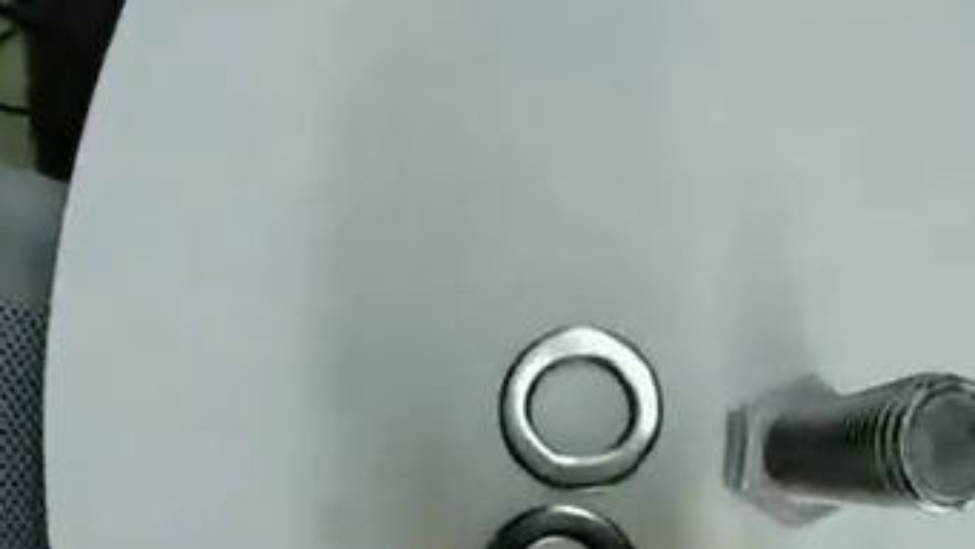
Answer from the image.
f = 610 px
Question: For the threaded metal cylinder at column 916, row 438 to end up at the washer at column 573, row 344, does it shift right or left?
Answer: left

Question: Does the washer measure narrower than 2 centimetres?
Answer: no

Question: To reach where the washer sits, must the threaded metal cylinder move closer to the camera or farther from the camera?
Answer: farther

